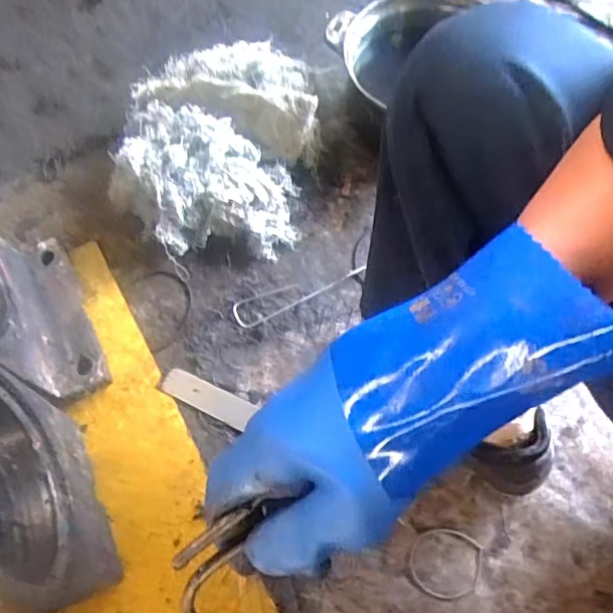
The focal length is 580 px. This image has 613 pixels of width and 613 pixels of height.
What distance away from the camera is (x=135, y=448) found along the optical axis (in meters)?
0.700

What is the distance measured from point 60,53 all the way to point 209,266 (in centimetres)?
50.3

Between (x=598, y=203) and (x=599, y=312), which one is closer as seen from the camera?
(x=599, y=312)

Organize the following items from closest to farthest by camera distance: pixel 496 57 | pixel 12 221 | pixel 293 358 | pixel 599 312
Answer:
pixel 599 312 < pixel 496 57 < pixel 293 358 < pixel 12 221

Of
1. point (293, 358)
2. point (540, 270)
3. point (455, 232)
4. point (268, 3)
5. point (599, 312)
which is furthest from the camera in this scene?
point (268, 3)

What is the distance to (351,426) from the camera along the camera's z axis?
259 millimetres

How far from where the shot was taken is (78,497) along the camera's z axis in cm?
61.4

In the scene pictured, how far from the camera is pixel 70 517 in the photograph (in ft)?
1.920

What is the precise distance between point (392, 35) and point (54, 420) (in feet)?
2.350

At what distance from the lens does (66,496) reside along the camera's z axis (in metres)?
0.595

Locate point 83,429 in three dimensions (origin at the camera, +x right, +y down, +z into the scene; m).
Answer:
(-0.273, 0.151, 0.711)

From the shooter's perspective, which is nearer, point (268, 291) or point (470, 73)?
point (470, 73)

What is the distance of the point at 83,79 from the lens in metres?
0.947

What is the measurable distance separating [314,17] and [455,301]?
2.929ft

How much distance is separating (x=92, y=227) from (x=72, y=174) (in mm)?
104

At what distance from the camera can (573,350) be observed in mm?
223

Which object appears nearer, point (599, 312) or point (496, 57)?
point (599, 312)

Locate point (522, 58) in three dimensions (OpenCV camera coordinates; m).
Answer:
(0.117, -0.134, 0.314)

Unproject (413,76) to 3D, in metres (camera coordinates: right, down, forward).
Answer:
(0.062, -0.132, 0.333)

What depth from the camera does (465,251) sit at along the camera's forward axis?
1.192 ft

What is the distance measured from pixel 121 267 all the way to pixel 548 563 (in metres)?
0.648

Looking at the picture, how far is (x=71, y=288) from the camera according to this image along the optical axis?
0.772 metres

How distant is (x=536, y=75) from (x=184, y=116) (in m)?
0.539
